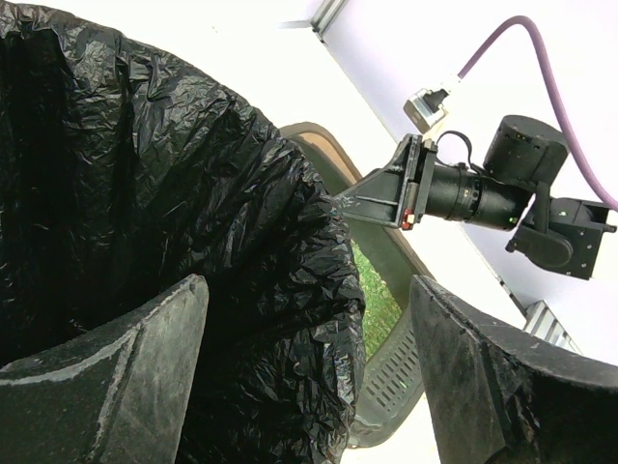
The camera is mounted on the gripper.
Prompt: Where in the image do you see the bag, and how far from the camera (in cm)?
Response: (182, 193), 23 cm

